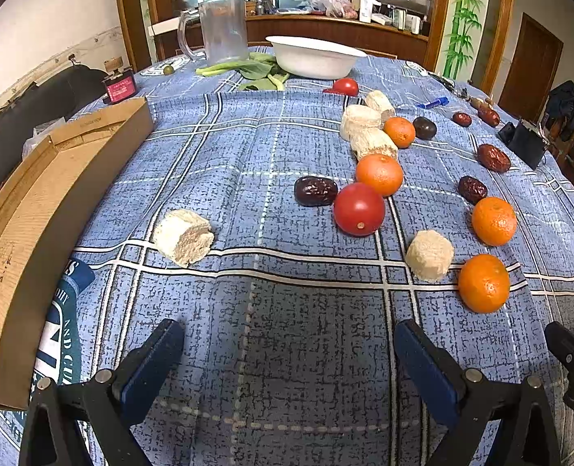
From the red tomato @ [358, 210], how far is the white bowl @ [315, 57]? (Unit: millimeters) Answer in a sentence. A string stretched from the red tomato @ [358, 210] to the white bowl @ [315, 57] would measure 268 mm.
Relative to the camera, is the blue checked tablecloth @ [229, 157] farther off than the white bowl @ [315, 57]? no
Camera distance of the red tomato @ [358, 210]? (Unit: millimeters) Answer in a sentence. Looking through the camera, the red tomato @ [358, 210] is about 128 mm away.
The spot at pixel [321, 328] vs the spot at pixel [271, 202]: is the first one nearer the camera? yes
Tell me by how much the spot at pixel [184, 132] is farther from the camera than the spot at pixel [116, 354]. (Unit: millimeters) Answer in a sentence. The spot at pixel [184, 132] is farther from the camera than the spot at pixel [116, 354] by 131 mm.
What's the distance to the spot at pixel [188, 220] from the camera position? (Unit: millimeters) Answer in a sentence. The depth of the spot at pixel [188, 220] is 120 mm.
